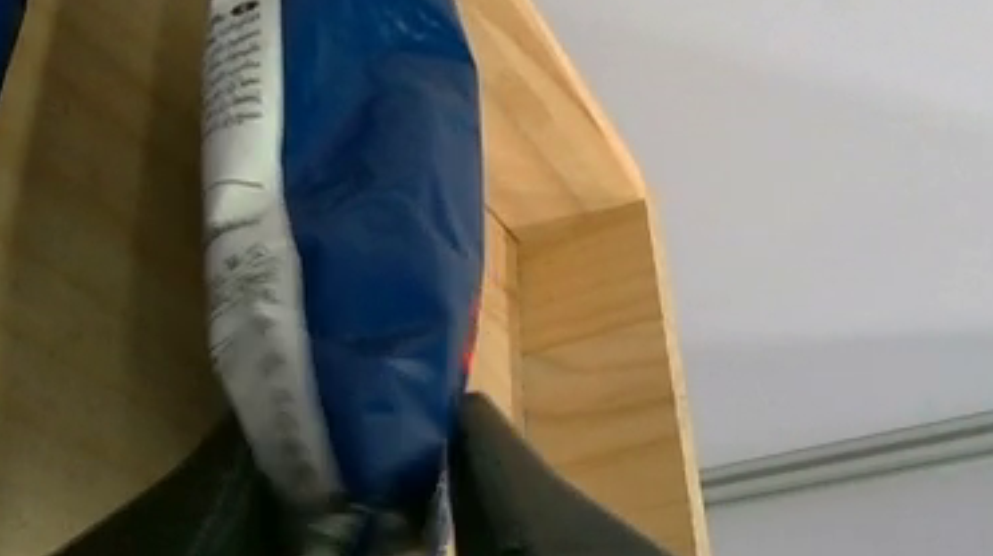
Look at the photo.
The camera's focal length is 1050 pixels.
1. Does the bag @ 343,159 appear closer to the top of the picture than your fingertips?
Yes.
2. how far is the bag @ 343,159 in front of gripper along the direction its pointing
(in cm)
1.2 centimetres.
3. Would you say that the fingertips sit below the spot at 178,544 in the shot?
No.
